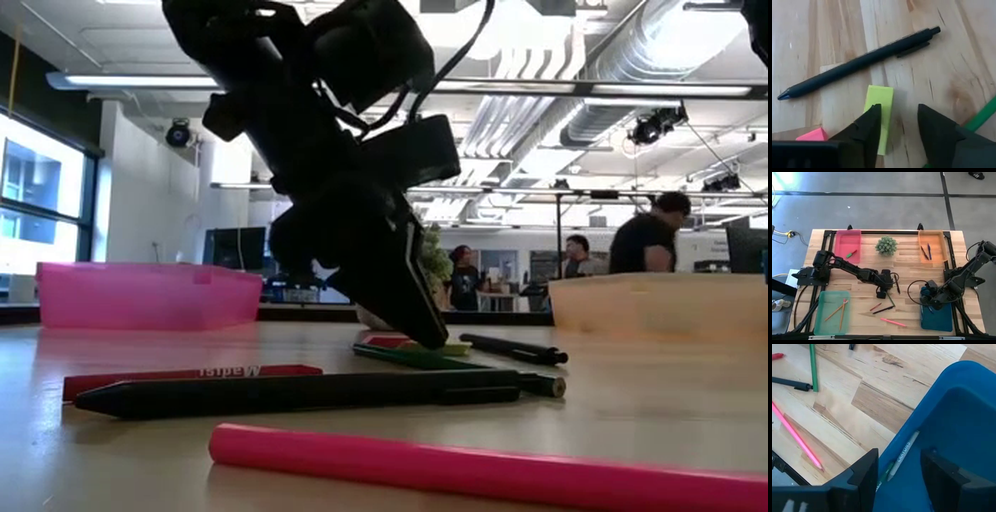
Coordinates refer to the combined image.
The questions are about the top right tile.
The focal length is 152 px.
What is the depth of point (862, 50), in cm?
13.6
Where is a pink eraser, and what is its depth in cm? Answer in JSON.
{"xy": [812, 136], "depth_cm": 11.2}
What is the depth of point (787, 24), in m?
0.151
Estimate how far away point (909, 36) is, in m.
0.126
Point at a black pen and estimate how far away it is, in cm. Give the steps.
Location: (860, 60)
Edges: (777, 99), (939, 31)
Apparent size = √((939 - 777)² + (99 - 31)²) = 176 px
Physical size ≈ 14.5 cm
Depth = focal length × physical size / apparent size = 152 × 14.5 / 176 = 12.5 cm
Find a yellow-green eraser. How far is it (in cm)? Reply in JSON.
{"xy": [882, 95], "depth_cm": 11.2}
